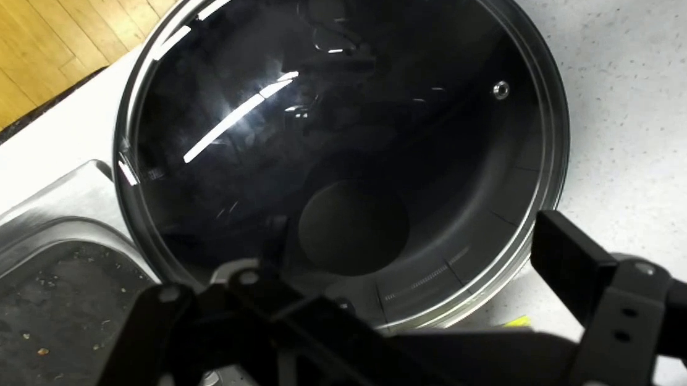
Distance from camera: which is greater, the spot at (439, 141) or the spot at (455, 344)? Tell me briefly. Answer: The spot at (439, 141), by depth.
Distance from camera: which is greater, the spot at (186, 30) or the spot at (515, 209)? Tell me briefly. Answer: The spot at (515, 209), by depth.
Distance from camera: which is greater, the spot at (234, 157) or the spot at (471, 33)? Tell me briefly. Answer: The spot at (234, 157), by depth.
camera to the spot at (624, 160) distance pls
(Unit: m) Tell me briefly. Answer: About 0.363 m from the camera.
